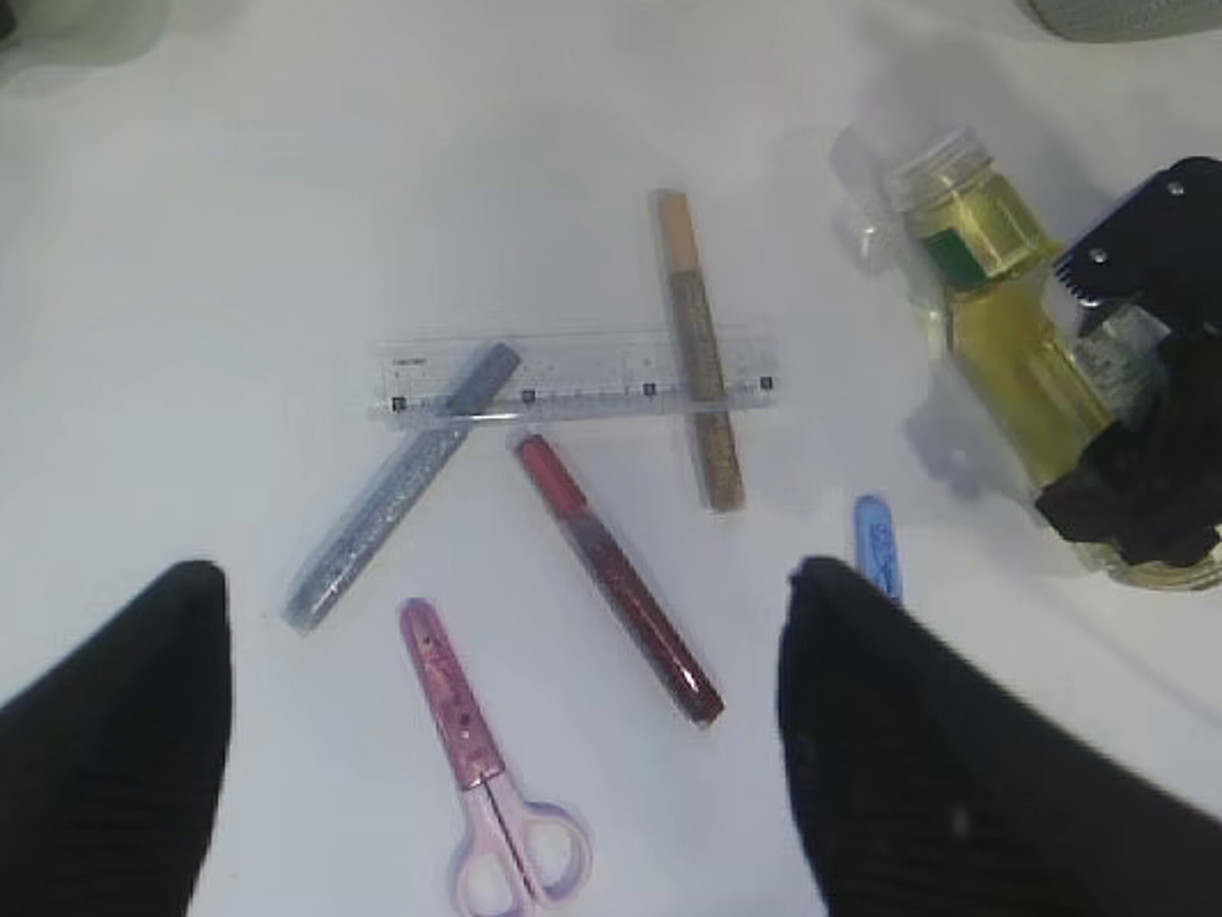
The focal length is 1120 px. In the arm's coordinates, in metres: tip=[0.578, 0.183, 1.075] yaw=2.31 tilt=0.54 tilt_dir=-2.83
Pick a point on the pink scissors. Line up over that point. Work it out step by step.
Pink scissors: at (483, 757)
Spot straight below the gripper: (297, 524)
Gap right in the image ≈ 0.069 m
Gap up in the image ≈ -0.085 m
Image right, in the arm's axes = (cos(yaw), sin(yaw)) = (cos(2.31), sin(2.31)) = (-0.674, 0.739)
Image up, in the arm's axes = (-sin(yaw), cos(yaw)) = (-0.739, -0.674)
Move = gap right × image right + gap up × image up = 0.069 × (-0.674, 0.739) + (-0.085) × (-0.739, -0.674) = (0.016, 0.108) m
Goal = tip + move = (0.578, 0.183) + (0.016, 0.108) = (0.594, 0.291) m
Length of the move = √(0.016² + 0.108²) = 0.109 m
Lined up before the move (within 0.02 m)? 0.109 ≥ 0.02, so no
